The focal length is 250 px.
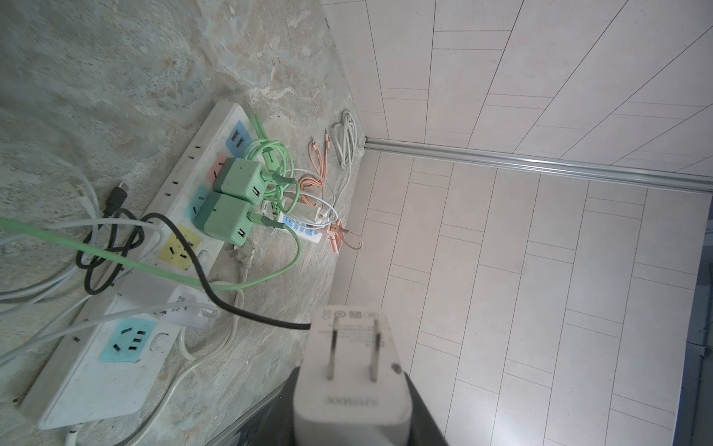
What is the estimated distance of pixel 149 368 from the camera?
23.8 centimetres

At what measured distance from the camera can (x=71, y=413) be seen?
0.18 metres

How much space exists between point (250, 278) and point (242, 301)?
0.118ft

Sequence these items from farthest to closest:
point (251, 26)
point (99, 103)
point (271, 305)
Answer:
point (271, 305), point (251, 26), point (99, 103)

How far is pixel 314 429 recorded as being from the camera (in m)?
0.06

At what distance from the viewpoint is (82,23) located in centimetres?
17.3

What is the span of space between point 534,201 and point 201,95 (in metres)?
0.90

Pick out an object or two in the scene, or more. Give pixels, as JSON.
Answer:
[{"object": "coiled white cable", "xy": [346, 140]}]

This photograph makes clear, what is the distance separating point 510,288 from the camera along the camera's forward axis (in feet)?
2.49

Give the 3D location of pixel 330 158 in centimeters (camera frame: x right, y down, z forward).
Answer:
(-3.6, -18.0, 61.0)

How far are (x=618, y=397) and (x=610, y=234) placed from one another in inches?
16.14

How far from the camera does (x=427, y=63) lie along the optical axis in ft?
1.79

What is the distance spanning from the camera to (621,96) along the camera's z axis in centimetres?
50.3

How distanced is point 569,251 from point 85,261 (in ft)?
3.35

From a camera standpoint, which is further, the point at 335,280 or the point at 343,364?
the point at 335,280

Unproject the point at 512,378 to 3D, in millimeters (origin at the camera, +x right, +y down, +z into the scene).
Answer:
(492, 386, 729)

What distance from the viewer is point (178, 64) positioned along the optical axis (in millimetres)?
238

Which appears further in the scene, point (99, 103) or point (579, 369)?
point (579, 369)
